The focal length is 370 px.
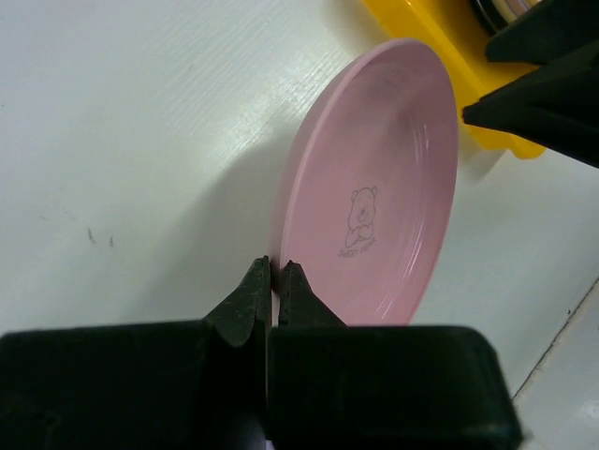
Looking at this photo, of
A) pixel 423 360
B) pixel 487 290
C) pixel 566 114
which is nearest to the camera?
pixel 423 360

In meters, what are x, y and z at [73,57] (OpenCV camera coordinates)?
(-0.187, -0.136, 0.295)

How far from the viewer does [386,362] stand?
33 mm

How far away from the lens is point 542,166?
1.429 ft

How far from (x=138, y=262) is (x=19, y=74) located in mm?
173

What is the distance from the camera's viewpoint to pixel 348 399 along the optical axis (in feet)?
0.10

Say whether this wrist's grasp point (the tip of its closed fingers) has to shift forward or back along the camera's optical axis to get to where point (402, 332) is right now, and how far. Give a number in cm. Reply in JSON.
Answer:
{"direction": "back", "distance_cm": 11.5}

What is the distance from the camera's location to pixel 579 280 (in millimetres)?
465

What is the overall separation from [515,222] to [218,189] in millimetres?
343

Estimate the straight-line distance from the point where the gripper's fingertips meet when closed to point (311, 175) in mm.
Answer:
54

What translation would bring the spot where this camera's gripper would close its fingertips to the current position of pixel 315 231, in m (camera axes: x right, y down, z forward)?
(0.014, -0.015, 0.047)

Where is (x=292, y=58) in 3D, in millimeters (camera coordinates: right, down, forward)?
(-10, -156, 343)

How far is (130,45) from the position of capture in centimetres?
30.5

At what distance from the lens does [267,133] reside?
34.1 centimetres

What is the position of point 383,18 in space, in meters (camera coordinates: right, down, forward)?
(0.077, -0.199, 0.350)

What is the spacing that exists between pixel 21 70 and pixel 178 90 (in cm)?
11.8

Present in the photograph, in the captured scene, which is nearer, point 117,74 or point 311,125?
point 311,125

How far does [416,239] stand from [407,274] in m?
0.03

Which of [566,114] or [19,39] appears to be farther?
[19,39]

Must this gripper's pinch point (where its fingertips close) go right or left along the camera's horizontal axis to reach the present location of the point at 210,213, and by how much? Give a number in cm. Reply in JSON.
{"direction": "left", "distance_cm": 7.7}

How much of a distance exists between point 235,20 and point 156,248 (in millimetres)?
215

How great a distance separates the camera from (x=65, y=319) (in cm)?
30.3

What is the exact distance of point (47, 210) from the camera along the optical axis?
0.965ft

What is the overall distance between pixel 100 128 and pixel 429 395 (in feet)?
1.11

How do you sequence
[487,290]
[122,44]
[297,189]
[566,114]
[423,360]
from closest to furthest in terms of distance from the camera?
[423,360] → [297,189] → [566,114] → [122,44] → [487,290]

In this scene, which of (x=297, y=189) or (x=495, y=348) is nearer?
(x=297, y=189)

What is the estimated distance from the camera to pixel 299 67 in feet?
1.13
